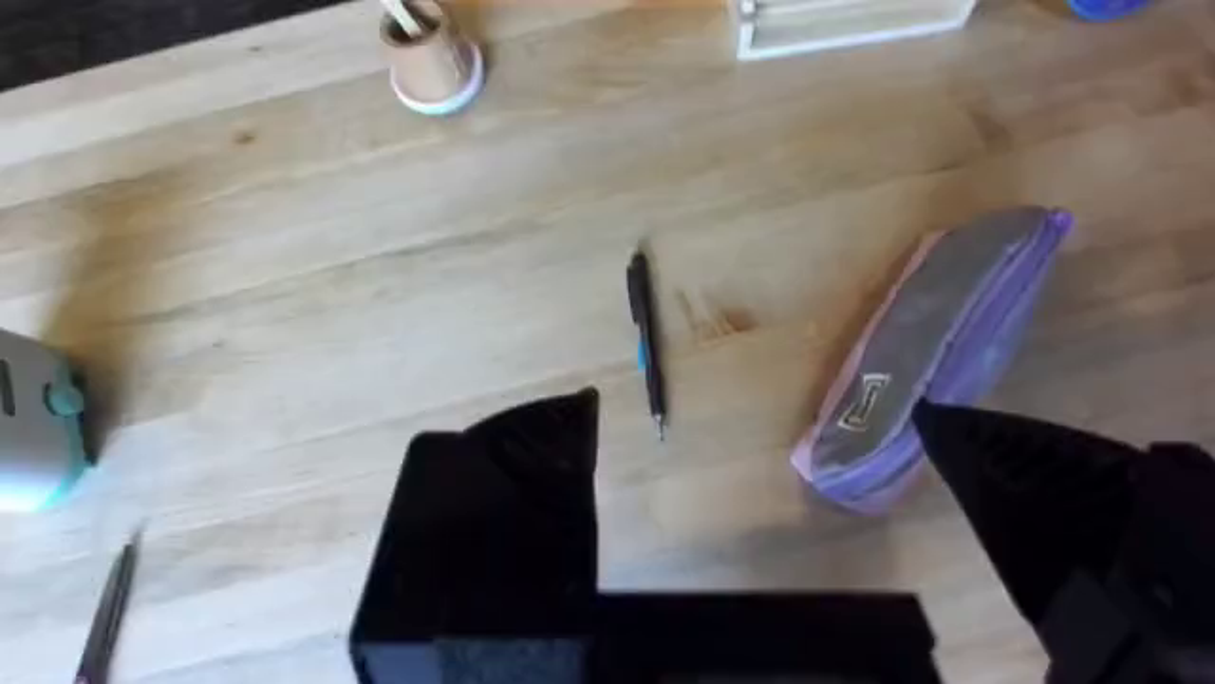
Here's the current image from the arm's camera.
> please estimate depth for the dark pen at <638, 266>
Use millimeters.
507 millimeters
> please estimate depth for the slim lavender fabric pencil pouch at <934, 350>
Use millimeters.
393 millimeters
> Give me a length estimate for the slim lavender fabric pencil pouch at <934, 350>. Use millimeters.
216 millimeters
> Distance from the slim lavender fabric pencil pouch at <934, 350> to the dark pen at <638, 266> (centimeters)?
20.7 centimeters
